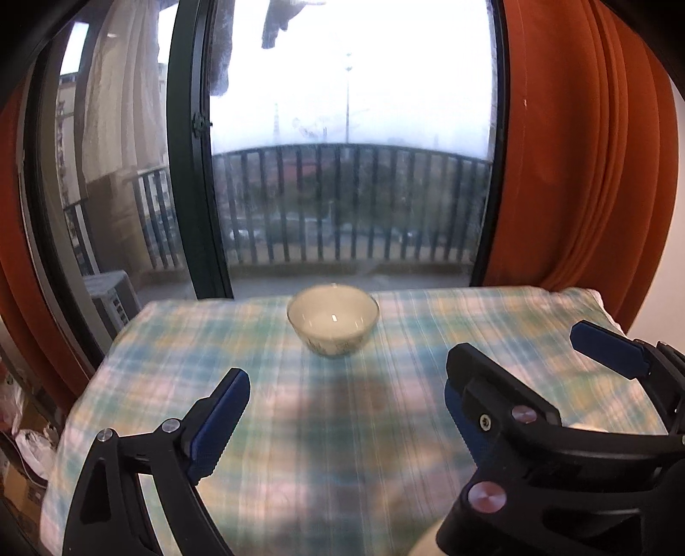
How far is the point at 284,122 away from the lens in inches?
18.61

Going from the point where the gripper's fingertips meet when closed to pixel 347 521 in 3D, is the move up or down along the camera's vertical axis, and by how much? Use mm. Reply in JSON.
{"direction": "down", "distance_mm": 184}

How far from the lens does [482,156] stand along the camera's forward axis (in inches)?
20.22

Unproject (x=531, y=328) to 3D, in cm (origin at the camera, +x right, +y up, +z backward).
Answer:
(37.2, -6.5, -43.0)

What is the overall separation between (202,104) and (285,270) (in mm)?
480

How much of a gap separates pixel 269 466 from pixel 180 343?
0.266 metres

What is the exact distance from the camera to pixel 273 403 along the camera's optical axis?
1.004 ft

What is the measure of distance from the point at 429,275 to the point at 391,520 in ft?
2.031

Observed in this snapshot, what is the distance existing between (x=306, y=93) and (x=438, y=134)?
0.303m

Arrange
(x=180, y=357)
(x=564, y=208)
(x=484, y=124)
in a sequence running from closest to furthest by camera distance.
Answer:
(x=180, y=357) → (x=564, y=208) → (x=484, y=124)

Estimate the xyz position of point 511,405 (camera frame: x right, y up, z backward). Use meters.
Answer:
(0.048, -0.032, -0.061)

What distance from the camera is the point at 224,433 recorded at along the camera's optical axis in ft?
0.268

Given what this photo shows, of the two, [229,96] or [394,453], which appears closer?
[394,453]

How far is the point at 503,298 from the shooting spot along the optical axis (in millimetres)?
498

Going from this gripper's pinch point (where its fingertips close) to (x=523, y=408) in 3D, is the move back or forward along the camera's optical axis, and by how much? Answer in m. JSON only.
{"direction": "back", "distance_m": 0.075}

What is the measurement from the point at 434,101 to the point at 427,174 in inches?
7.16

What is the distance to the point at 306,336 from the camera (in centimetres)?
32.5

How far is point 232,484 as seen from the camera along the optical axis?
208mm

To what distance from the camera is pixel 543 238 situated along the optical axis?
46.3cm

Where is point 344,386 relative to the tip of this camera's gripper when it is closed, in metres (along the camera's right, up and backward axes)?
(0.000, -0.085, -0.204)

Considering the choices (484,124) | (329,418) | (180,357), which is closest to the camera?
(329,418)

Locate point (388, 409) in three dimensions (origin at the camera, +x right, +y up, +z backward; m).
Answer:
(0.055, -0.141, -0.304)

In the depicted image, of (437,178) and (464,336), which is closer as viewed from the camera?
(464,336)

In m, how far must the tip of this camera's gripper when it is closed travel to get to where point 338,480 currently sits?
0.183

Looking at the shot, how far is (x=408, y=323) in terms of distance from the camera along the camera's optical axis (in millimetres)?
449

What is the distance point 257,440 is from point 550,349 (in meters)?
0.505

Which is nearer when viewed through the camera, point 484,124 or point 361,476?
point 361,476
